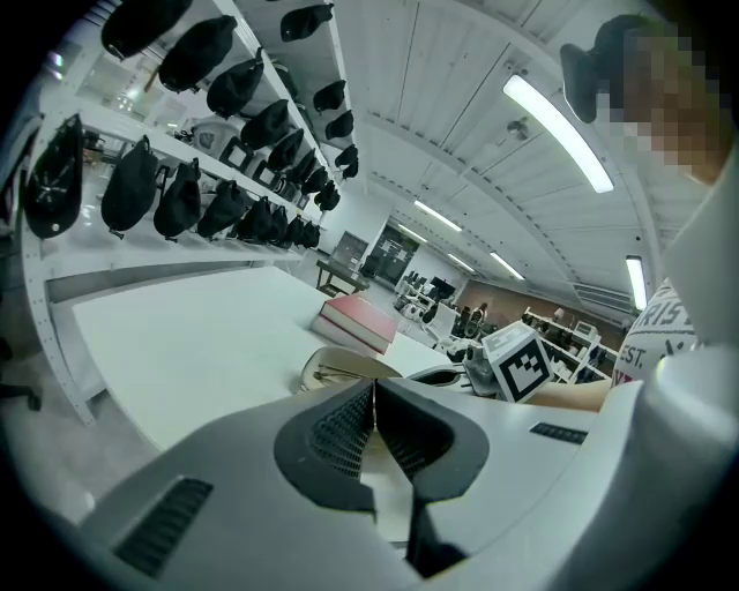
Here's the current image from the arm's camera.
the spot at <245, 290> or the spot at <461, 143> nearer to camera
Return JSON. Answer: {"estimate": "spot at <245, 290>"}
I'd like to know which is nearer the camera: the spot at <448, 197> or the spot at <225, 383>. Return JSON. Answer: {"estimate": "spot at <225, 383>"}
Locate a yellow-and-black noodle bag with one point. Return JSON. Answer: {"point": null}
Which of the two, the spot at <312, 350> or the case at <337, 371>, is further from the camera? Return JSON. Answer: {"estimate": "spot at <312, 350>"}
